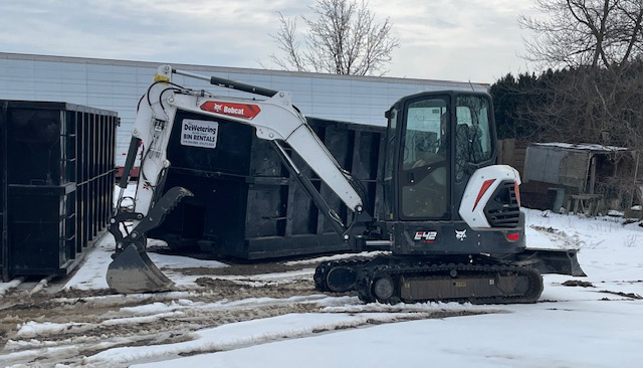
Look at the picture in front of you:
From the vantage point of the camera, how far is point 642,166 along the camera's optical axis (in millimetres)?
19719

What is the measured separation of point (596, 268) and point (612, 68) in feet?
49.9

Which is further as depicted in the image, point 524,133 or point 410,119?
point 524,133

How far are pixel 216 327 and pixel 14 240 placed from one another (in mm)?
3698

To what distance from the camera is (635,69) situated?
80.2ft

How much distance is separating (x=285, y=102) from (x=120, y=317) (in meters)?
3.06

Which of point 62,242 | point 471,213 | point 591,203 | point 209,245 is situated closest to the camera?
point 471,213

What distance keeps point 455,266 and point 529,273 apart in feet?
3.10

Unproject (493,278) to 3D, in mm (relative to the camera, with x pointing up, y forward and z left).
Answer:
(-1035, 8289, -1899)

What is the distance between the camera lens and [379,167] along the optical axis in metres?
12.5

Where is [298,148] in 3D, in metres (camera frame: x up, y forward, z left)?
(0.42, 8.88, 0.27)

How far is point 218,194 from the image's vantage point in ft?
36.5

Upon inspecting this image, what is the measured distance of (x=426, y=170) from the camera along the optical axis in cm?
805

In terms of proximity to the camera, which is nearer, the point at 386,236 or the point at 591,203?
the point at 386,236

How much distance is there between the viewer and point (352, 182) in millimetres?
8938

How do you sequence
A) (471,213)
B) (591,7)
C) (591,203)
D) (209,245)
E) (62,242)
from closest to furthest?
(471,213), (62,242), (209,245), (591,203), (591,7)

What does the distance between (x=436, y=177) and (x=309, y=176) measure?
3.71 metres

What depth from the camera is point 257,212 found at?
36.2ft

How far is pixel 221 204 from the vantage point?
436 inches

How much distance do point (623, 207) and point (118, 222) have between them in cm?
1524

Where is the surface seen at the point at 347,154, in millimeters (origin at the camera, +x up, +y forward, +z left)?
(479, 12156, -414)

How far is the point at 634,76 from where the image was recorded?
24719 mm

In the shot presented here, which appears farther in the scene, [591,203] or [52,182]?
[591,203]
